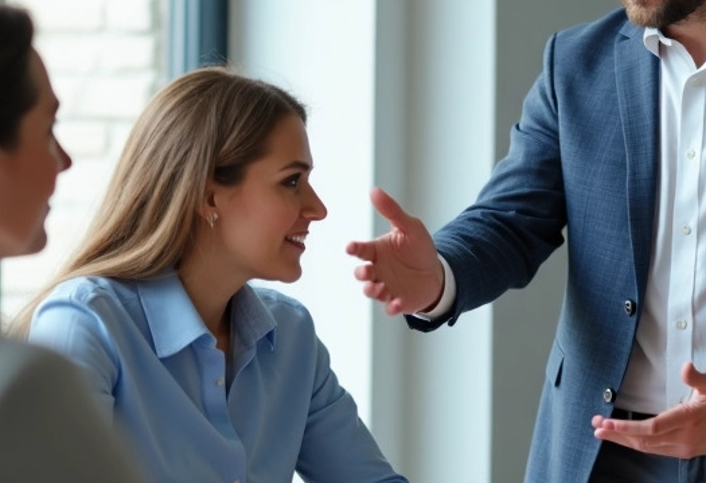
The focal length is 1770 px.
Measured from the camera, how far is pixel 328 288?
384 cm

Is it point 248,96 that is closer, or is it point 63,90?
point 248,96

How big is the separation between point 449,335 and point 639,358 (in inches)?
39.1

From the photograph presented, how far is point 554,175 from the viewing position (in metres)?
3.11

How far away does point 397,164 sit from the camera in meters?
3.86

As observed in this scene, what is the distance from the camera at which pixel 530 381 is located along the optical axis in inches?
154

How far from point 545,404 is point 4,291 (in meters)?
1.08

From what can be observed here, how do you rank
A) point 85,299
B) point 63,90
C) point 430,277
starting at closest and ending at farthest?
1. point 85,299
2. point 430,277
3. point 63,90

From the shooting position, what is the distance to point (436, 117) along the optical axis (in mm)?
3854

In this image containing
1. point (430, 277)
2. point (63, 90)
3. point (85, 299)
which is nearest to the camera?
point (85, 299)

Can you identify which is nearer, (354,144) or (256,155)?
(256,155)

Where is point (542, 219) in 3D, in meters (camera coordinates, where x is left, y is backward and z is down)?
(-0.33, -3.09, -0.04)

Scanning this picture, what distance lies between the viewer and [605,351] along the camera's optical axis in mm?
2868

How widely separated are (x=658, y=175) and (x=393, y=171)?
1.01 meters

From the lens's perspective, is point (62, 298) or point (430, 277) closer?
point (62, 298)

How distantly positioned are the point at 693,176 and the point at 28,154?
1.35m

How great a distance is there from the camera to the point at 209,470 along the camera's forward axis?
2.45 m

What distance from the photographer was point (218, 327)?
8.55ft

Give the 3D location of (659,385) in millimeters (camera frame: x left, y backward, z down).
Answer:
(-497, -2854, 234)

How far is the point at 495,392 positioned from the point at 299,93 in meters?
0.77

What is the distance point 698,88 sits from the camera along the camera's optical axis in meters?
2.97

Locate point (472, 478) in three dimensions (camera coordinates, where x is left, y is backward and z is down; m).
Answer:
(-0.26, -3.81, 0.51)

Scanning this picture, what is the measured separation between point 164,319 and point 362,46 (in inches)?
56.1
